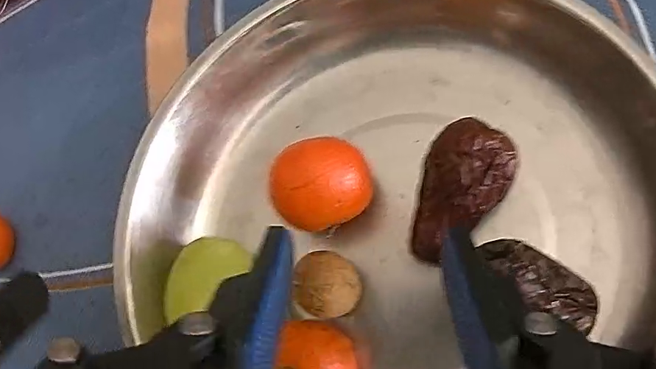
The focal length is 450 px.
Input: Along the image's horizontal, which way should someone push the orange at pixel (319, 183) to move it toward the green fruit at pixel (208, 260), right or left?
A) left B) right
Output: A
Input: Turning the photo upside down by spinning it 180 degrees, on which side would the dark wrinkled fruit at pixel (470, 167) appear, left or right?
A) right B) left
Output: B
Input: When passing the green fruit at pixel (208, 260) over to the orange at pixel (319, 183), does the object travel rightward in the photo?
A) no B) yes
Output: B
